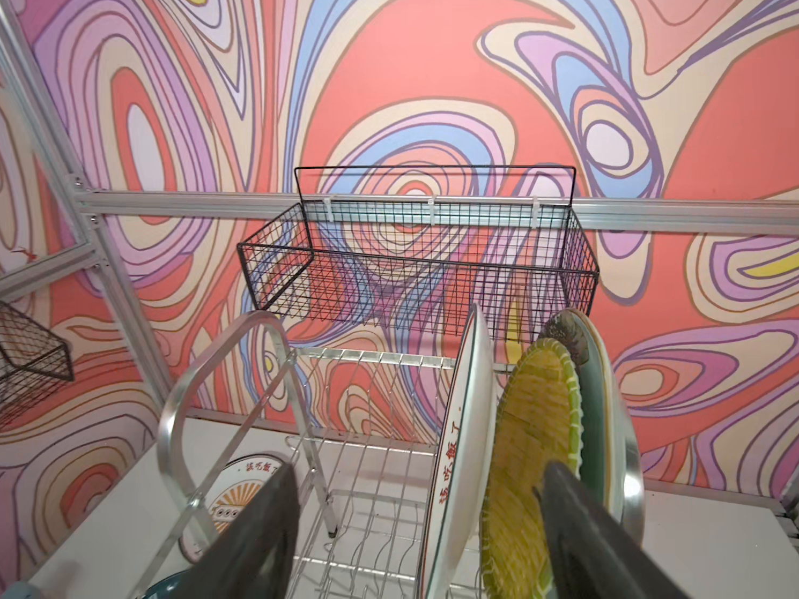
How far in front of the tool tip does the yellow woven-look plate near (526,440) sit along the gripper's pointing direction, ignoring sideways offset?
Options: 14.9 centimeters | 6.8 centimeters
14.9 centimeters
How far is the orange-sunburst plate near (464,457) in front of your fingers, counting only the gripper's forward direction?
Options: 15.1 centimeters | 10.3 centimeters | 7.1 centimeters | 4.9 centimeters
7.1 centimeters
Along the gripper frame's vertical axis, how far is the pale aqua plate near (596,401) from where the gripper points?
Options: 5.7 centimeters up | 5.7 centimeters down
5.7 centimeters down
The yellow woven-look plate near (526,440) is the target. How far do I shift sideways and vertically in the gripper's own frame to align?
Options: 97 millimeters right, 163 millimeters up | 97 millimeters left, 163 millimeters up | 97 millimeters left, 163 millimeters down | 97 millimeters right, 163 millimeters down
97 millimeters right, 163 millimeters down
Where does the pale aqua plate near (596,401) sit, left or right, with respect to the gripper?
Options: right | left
right
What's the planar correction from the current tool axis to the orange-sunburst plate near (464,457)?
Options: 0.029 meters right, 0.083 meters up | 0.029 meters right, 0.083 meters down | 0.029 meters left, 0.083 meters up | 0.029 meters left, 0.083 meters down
0.029 meters right, 0.083 meters down
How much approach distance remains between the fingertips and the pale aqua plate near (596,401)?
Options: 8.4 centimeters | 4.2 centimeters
8.4 centimeters
